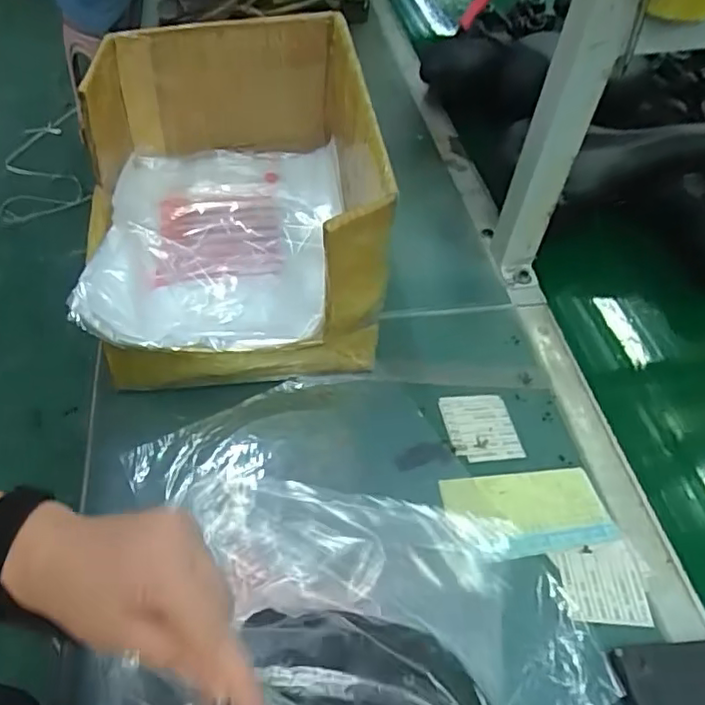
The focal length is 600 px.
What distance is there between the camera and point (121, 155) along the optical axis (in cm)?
76.6

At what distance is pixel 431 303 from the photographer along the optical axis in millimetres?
776

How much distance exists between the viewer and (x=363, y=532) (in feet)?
1.793

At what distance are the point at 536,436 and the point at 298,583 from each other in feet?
0.936

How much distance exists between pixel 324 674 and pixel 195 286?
0.485 metres

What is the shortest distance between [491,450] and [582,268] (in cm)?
37.8

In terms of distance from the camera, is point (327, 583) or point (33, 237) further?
point (33, 237)

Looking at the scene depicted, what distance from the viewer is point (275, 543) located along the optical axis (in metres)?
0.543

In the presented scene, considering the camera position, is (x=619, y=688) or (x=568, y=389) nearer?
(x=619, y=688)

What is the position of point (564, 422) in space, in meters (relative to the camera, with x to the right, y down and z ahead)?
(0.208, 0.073, 0.661)

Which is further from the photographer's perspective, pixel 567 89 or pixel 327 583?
pixel 567 89

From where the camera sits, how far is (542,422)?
2.169 feet

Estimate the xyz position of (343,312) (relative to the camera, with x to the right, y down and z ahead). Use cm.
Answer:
(-1.3, -3.8, 59.0)

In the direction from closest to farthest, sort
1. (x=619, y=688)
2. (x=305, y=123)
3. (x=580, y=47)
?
(x=619, y=688) → (x=580, y=47) → (x=305, y=123)

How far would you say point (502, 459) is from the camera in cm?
63.3

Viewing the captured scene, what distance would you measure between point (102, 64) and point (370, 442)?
1.739 feet

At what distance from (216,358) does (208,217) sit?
0.885 feet

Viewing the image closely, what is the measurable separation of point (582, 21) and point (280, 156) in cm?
40.5

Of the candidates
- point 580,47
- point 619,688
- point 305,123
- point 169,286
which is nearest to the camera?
point 619,688

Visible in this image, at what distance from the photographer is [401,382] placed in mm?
686

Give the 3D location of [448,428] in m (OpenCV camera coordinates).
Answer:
(0.094, 0.080, 0.654)

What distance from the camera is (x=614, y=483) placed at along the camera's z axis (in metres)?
0.619

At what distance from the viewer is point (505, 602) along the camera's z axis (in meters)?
0.536
